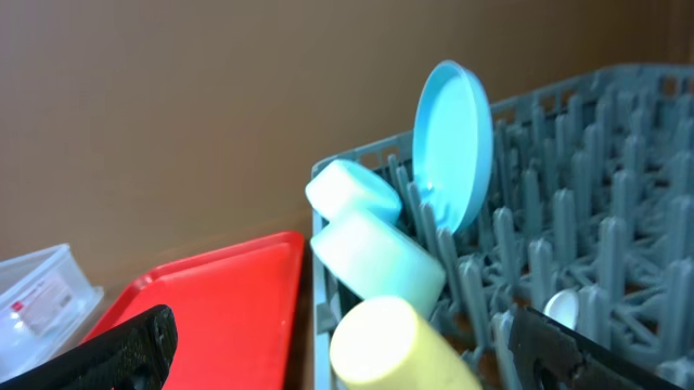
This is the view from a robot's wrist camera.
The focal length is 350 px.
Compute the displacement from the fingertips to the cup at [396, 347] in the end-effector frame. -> Approximately 27 millimeters to the right, 79 millimeters down and 63 millimeters forward.
